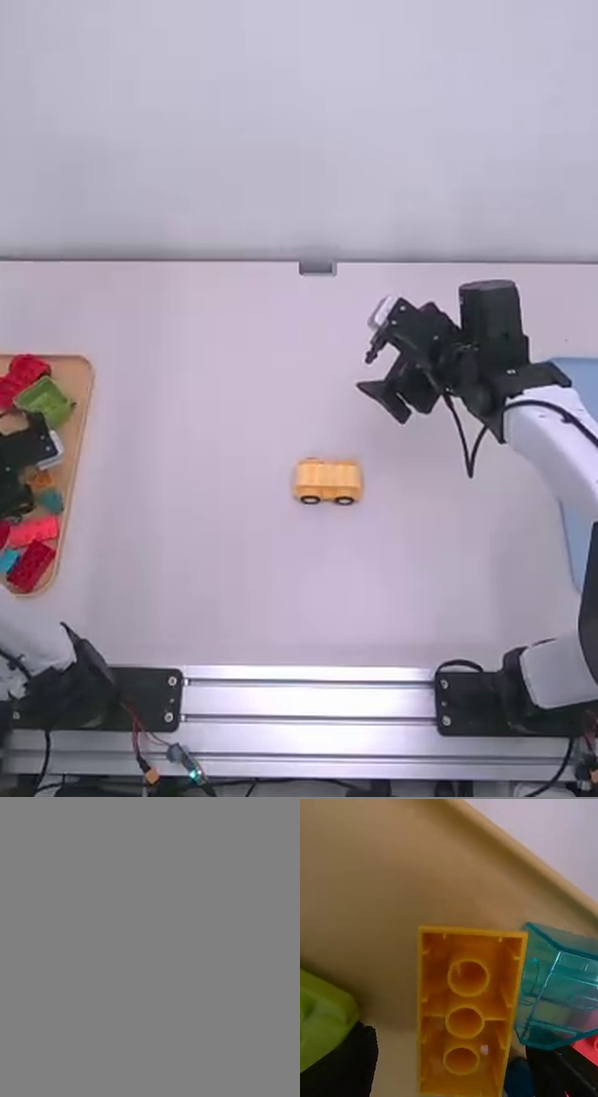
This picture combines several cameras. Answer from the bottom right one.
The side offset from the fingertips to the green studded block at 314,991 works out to 4.8 cm to the left.
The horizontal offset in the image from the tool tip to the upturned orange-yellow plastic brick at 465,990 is 0.4 cm to the right.
